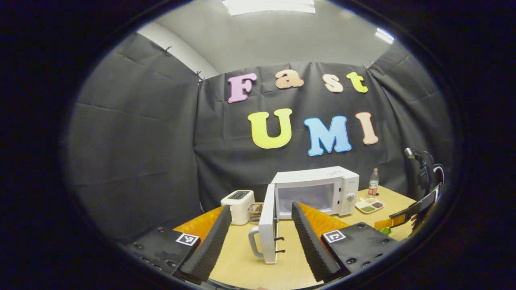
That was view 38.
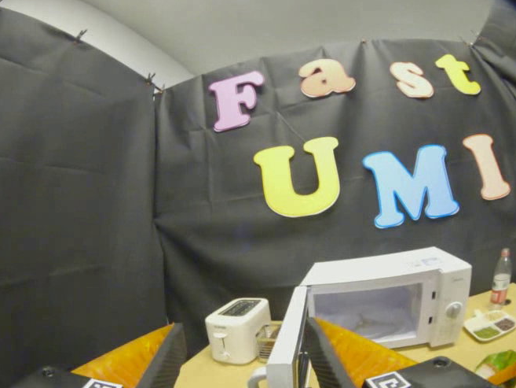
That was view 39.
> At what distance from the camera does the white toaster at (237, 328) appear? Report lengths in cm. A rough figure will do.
59
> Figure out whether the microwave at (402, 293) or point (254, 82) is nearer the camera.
microwave at (402, 293)
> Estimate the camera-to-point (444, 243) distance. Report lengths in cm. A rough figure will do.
79
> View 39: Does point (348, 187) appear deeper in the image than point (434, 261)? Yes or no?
Yes.
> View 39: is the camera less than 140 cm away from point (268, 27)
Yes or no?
No.
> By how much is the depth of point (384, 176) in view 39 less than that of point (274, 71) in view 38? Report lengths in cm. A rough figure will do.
18
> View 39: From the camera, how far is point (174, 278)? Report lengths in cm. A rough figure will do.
106
